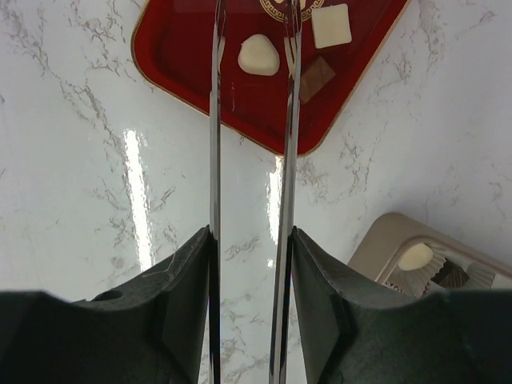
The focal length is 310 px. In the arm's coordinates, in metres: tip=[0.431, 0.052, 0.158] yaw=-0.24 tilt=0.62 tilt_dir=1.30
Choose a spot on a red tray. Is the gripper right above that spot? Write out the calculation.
Red tray: at (171, 42)
Going straight down, the gripper lands at: (248, 178)
Error right in the image ≈ -0.061 m
Error up in the image ≈ 0.115 m
Image right, in the arm's axes = (cos(yaw), sin(yaw)) = (cos(-0.24), sin(-0.24)) = (0.971, -0.238)
Image up, in the arm's axes = (-sin(yaw), cos(yaw)) = (0.238, 0.971)
Move = error right × image right + error up × image up = -0.061 × (0.971, -0.238) + 0.115 × (0.238, 0.971) = (-0.032, 0.126) m
Goal = tip + move = (0.431, 0.052) + (-0.032, 0.126) = (0.399, 0.178) m
Length of the move = √((-0.032)² + 0.126²) = 0.130 m
Lined up (within 0.02 m)? 0.130 ≥ 0.02, so no
